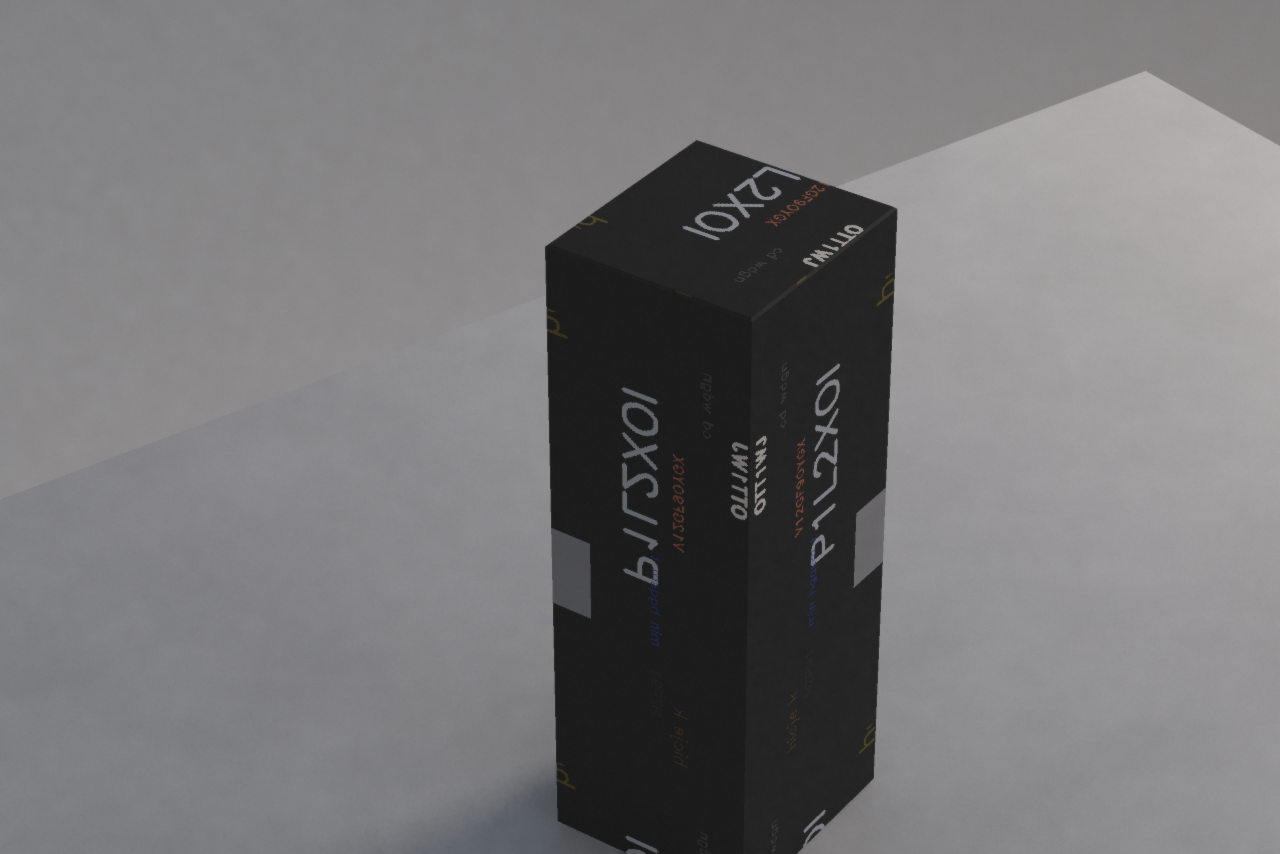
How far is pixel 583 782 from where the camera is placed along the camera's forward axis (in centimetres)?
107.0

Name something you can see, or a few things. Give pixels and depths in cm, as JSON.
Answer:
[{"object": "box", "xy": [718, 504], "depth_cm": 97.9}]

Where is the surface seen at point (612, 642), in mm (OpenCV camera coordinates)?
(-8, 63, 1032)

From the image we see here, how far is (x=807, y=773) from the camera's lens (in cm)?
106.0

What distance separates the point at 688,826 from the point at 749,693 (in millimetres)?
61

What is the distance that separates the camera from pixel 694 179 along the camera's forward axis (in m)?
1.00

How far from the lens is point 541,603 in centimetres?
118.0

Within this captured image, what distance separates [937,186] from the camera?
1412 mm

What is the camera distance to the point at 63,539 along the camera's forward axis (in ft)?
3.98

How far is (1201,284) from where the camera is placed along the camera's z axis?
1.35 m

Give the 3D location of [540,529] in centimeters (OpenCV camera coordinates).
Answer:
(-3.4, 3.5, 121.6)

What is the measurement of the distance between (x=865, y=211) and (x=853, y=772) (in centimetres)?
19.5

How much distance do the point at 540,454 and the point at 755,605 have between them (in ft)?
0.89

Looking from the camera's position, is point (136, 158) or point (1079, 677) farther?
point (136, 158)

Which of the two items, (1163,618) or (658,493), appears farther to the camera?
(1163,618)

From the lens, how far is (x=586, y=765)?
1.06m

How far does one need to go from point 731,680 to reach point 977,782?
128 mm

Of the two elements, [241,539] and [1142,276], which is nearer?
[241,539]
